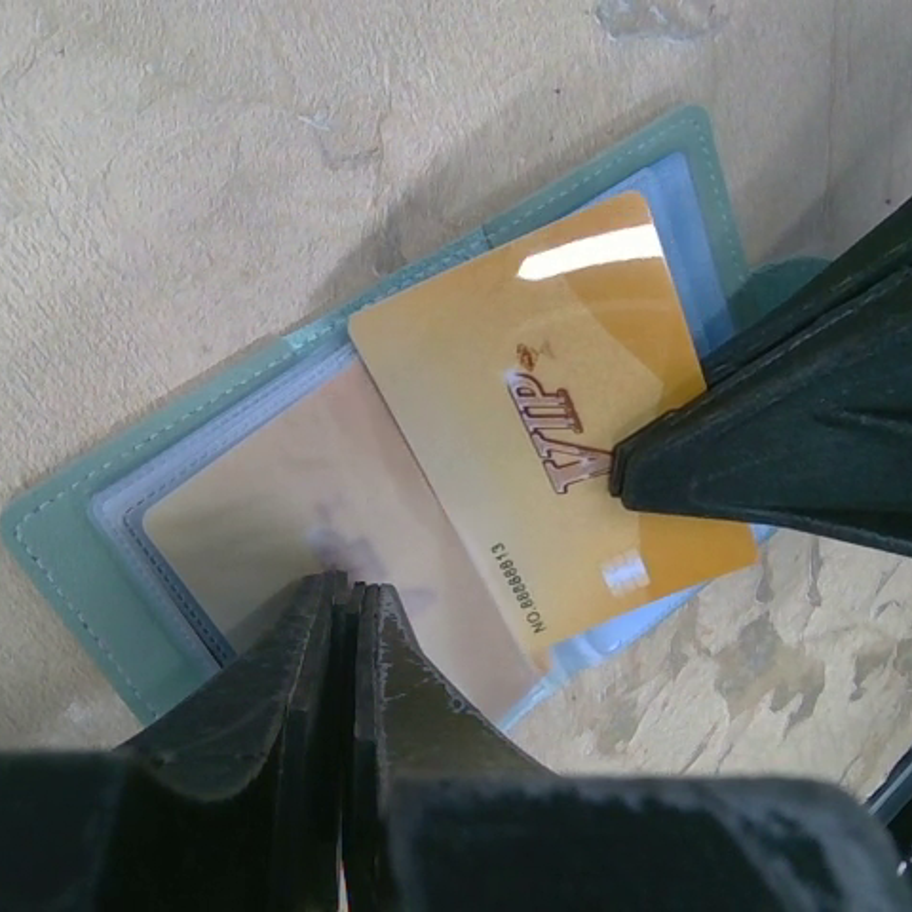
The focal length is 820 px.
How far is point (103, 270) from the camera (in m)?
0.135
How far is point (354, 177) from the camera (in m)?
0.149
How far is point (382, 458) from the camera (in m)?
0.159
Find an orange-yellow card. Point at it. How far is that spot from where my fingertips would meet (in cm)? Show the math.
Where the fingertips would meet: pixel (351, 595), depth ~ 14.8 cm
Orange-yellow card: pixel (531, 352), depth ~ 15.1 cm
Forward = object depth - fingertip depth = 15.1 - 14.8 = 0.3 cm
Right of the fingertips ~ 3.3 cm
Down from the fingertips ~ -4.4 cm
Straight-line distance = sqrt(forward**2 + right**2 + down**2) = sqrt(0.3**2 + 3.3**2 + (-4.4)**2) = 5.5 cm
